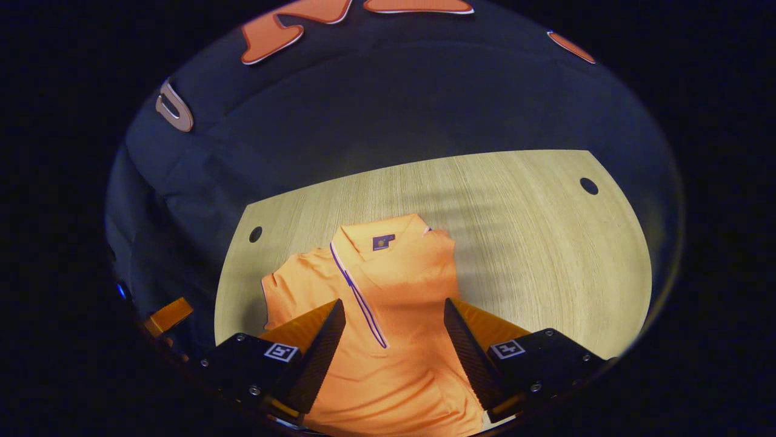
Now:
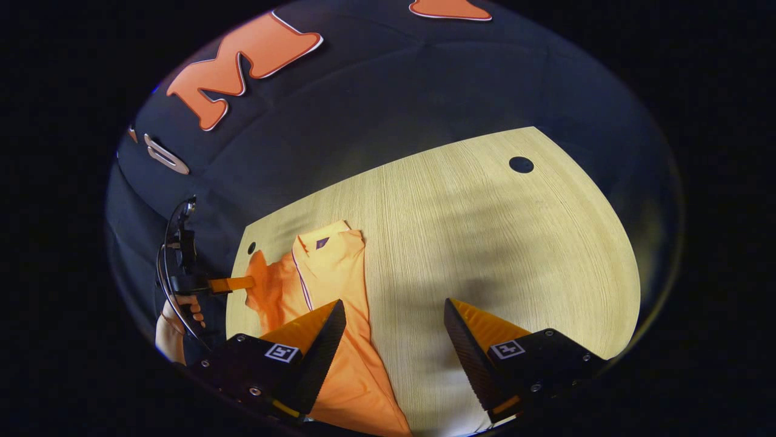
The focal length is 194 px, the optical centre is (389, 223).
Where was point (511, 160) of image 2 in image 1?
[581, 180]
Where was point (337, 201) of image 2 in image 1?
[399, 188]
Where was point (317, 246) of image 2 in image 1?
[375, 245]
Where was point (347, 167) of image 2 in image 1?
[416, 149]
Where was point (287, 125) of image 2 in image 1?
[374, 75]
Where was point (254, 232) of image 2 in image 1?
[259, 214]
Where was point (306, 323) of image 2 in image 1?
on the gripper
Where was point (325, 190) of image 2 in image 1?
[374, 172]
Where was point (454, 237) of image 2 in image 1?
[551, 249]
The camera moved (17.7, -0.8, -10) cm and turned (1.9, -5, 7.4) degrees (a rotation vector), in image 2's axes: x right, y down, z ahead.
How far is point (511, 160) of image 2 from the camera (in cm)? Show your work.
Same point in image 1: (581, 180)
Lens distortion: too large to triangulate
Depth by eye: about 33.1 cm
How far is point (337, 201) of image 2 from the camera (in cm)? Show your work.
Same point in image 1: (399, 188)
Lens distortion: small
With the camera's turn undone = (399, 188) rotated by (-1.9, 5, -7.4) degrees = (412, 192)
Parallax in x = 412 - 337 = 75 px
Pixels from centre = 412 - 389 = 23 px
Depth = (focal length * move right - pixels from centre * move ahead) / parallax = (194 * 17.7 - 23 * (-10)) / 75 = (3433.8 - (-230)) / 75 = 3663.8 / 75 = 48.9 cm
